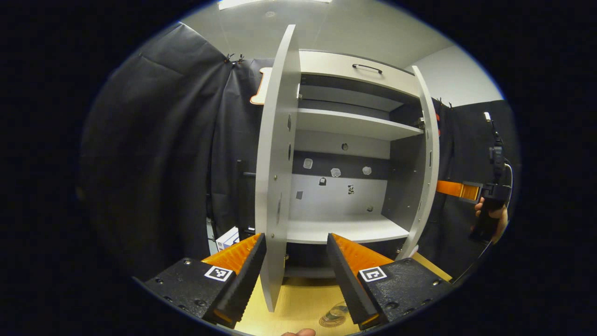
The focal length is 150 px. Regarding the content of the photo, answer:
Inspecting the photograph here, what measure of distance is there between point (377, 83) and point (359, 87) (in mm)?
79

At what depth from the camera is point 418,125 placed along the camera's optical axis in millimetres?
415

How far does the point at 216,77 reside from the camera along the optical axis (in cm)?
54.4

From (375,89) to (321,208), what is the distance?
2.068ft

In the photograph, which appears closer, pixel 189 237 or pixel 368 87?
pixel 368 87

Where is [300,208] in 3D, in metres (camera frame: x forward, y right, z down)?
(0.697, 0.011, 0.206)

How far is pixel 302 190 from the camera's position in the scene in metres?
0.69

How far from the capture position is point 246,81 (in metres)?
0.68

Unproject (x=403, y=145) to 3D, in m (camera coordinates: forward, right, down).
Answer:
(0.538, 0.470, -0.125)

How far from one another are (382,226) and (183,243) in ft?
3.19

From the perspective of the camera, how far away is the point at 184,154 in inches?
19.75

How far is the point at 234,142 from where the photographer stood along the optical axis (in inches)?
27.79

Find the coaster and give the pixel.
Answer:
(332, 322)

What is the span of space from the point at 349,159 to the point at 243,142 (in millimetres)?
539

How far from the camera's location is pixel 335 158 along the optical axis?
26.57 inches

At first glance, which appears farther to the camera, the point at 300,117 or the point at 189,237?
the point at 189,237

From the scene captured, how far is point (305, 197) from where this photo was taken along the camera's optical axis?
0.69m

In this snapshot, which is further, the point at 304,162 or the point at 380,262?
the point at 304,162
